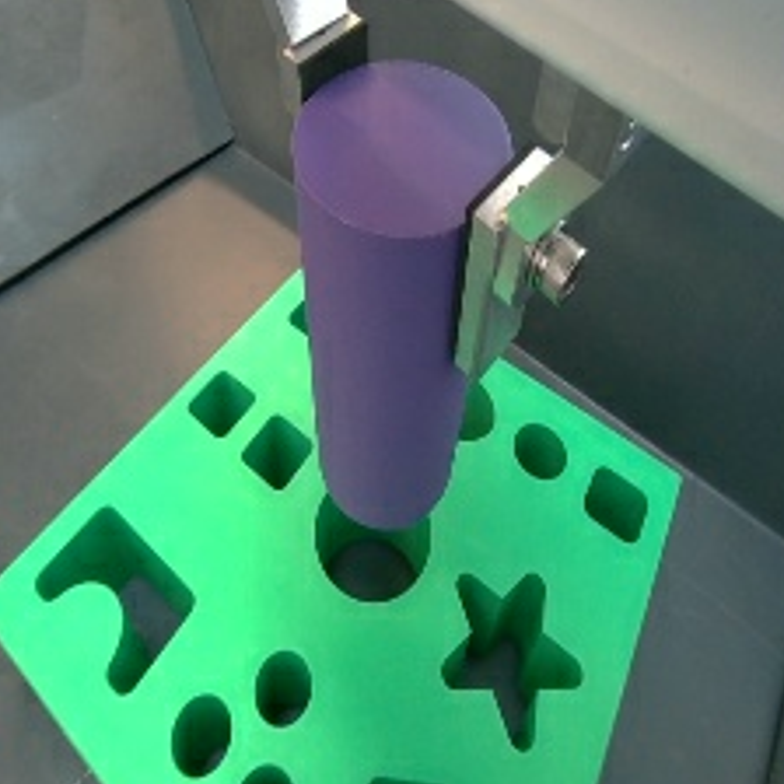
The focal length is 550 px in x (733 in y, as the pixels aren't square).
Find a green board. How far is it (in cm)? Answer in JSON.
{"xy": [204, 624], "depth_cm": 22.1}
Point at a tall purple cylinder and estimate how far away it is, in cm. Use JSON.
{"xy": [390, 159], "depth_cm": 11.7}
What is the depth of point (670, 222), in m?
0.292
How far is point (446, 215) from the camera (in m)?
0.110
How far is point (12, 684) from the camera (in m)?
0.254
